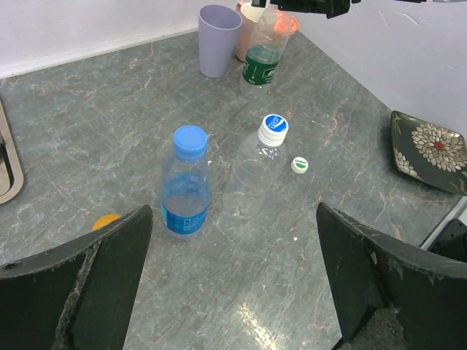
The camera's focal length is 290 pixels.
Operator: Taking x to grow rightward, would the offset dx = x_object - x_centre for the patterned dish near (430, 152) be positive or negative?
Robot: Positive.
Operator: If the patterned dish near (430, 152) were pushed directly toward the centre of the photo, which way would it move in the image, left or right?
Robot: Left.
